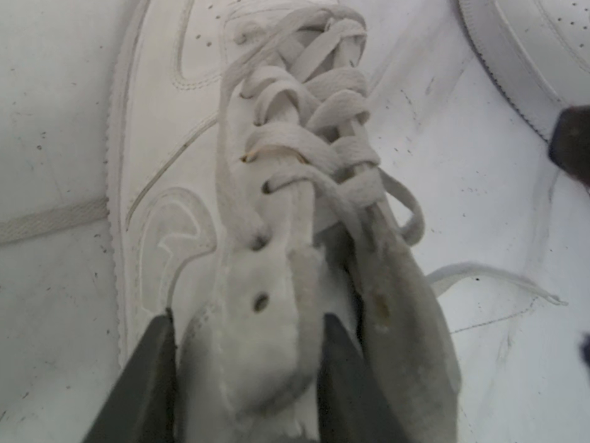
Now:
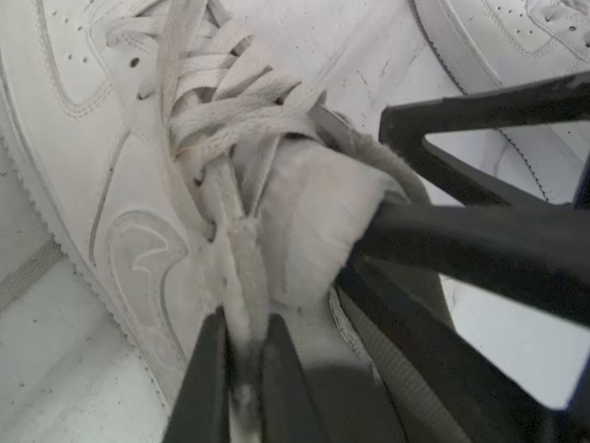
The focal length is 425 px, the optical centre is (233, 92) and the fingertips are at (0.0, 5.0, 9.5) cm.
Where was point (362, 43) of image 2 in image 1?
[405, 58]
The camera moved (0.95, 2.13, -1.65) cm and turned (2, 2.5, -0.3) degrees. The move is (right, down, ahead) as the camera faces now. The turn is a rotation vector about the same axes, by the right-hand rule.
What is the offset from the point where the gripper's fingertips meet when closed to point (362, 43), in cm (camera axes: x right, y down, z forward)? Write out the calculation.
Match in image 1: (405, 58)
Lens distortion: small
Without the rotation = (405, 58) rotated by (-2, -2.5, 0.3) degrees = (384, 74)
Shift in y = 74 - 43 = 31 px
Pixels from centre = 74 - 92 = -18 px
Depth = (focal length * move down - pixels from centre * move ahead) / shift = (425 * 2.13 - (-18) * (-1.65)) / 31 = (905.25 - 29.7) / 31 = 875.55 / 31 = 28.2 cm
Right of the camera: about 8.5 cm
Down from the camera: about -3.0 cm
From the fingertips = (right, down, depth) - fingertips = (8.5, -3.0, 28.2) - (0.0, 5.0, 9.5) = (8.5, -8.0, 18.7) cm
Would closing now pinch that exact spot? no
